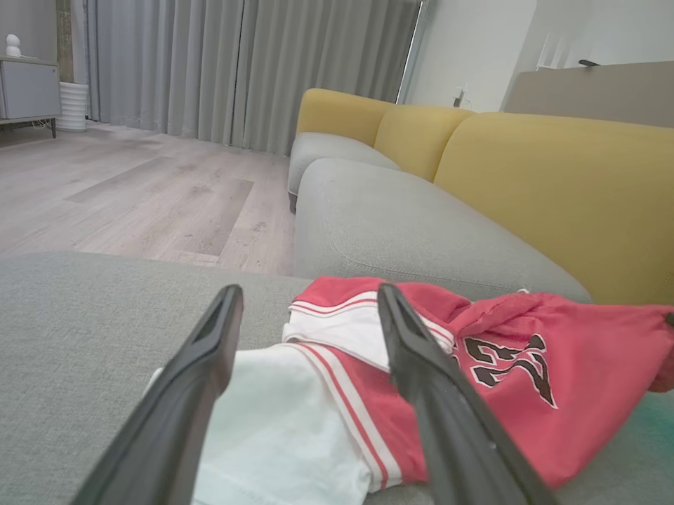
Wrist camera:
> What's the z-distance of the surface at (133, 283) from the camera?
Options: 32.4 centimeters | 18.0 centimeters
32.4 centimeters
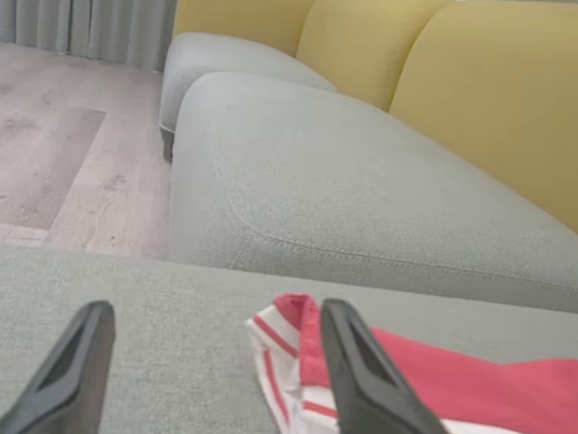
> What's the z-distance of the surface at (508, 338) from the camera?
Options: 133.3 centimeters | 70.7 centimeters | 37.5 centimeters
37.5 centimeters
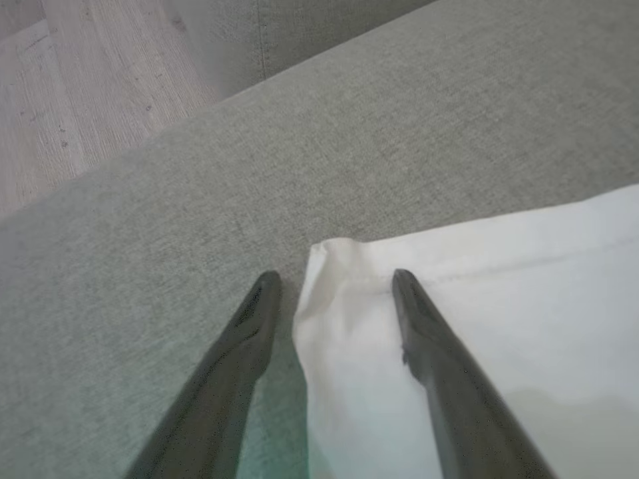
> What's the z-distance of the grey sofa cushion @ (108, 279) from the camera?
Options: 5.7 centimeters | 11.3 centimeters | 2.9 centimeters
11.3 centimeters
